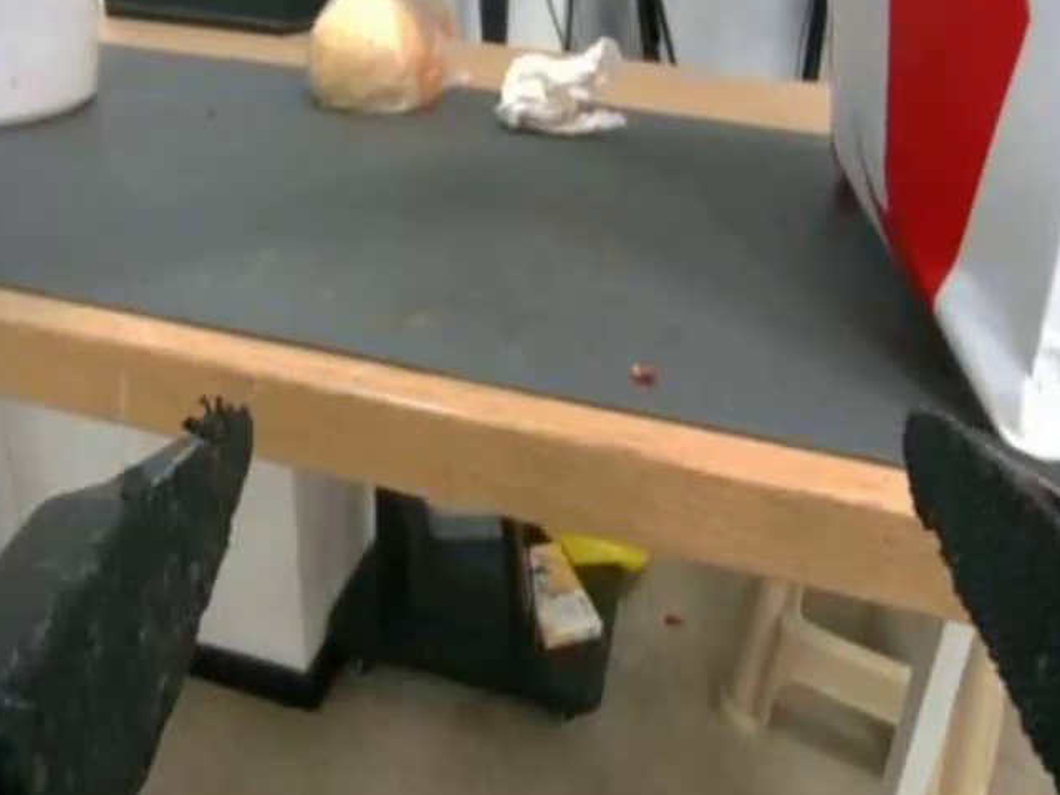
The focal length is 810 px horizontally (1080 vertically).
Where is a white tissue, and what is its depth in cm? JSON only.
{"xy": [547, 91], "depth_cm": 48.4}
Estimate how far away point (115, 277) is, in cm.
28.3
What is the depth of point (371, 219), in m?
0.35
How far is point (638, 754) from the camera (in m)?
1.21
